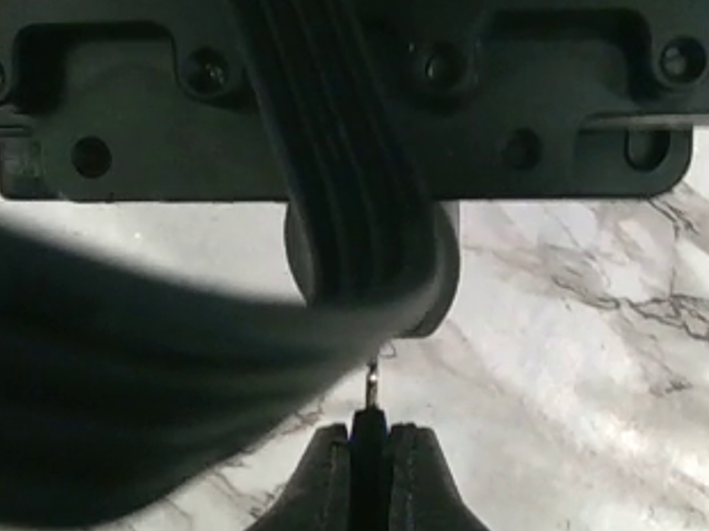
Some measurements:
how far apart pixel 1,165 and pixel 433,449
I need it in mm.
~65 mm
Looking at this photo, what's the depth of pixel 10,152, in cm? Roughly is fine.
~10 cm
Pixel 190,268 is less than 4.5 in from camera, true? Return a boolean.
false
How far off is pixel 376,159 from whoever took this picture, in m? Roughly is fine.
~0.08 m
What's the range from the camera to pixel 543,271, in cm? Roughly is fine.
~26 cm
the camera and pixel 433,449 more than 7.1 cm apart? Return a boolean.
true
